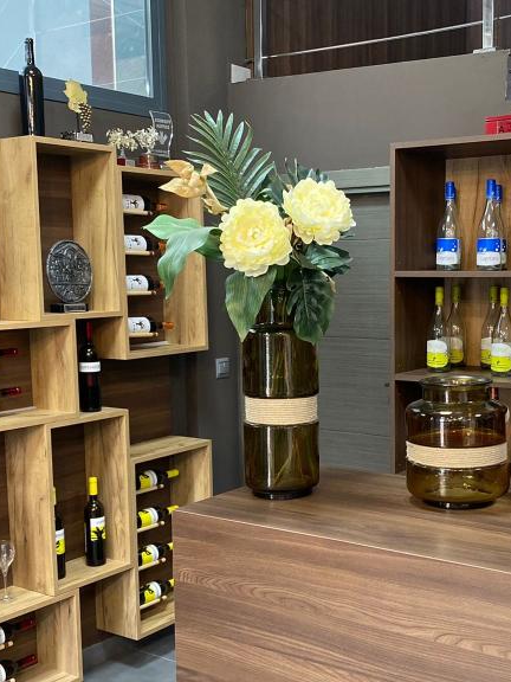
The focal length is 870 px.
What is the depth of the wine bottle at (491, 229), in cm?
316.0
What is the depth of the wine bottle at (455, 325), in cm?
338.5
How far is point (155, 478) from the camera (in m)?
3.74
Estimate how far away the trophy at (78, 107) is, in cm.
330.9
